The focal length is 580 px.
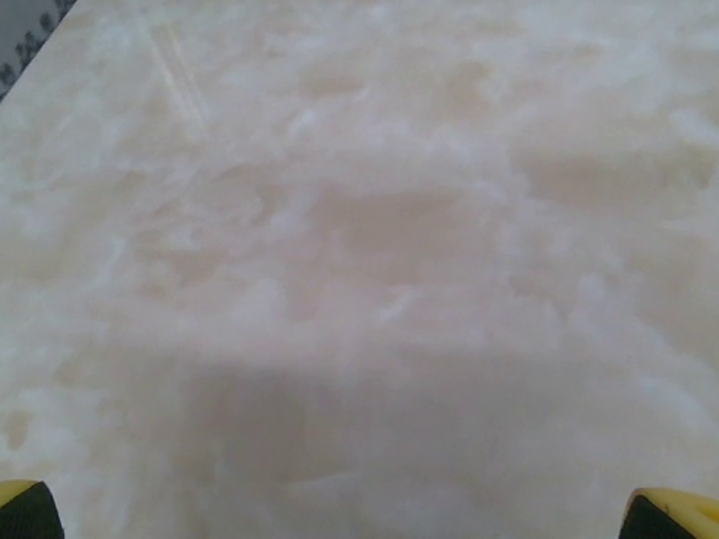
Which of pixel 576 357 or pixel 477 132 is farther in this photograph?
pixel 477 132

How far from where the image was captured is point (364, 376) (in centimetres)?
18.4

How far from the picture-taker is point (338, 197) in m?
0.230

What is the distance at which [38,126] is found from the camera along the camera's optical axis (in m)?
0.287

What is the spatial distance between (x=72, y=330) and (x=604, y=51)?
250 millimetres

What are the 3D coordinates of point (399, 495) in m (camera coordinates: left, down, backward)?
(-0.011, 0.064, -0.160)

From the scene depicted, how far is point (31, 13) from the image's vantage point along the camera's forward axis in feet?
1.296

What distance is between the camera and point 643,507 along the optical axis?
0.287 feet

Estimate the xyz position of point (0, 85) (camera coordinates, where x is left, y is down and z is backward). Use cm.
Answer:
(24.0, -12.3, -37.7)

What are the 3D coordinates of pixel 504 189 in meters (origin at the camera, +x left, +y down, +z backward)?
(-0.054, -0.030, -0.221)

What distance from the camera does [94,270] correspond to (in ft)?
0.738

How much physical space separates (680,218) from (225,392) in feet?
0.545

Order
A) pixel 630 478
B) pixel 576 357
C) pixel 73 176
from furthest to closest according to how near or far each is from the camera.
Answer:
pixel 73 176 > pixel 576 357 > pixel 630 478

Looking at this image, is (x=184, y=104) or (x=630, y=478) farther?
(x=184, y=104)

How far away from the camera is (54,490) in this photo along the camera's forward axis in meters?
0.173

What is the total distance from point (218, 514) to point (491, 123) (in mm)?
182

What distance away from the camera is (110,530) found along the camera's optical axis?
6.44 inches

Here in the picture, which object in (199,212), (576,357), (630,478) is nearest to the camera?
(630,478)

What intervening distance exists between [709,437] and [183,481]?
15.2cm

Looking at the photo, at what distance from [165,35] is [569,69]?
21.2 cm

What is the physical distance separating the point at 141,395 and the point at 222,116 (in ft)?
0.461

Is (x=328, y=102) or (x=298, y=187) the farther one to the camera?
(x=328, y=102)

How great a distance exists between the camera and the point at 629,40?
0.262 meters
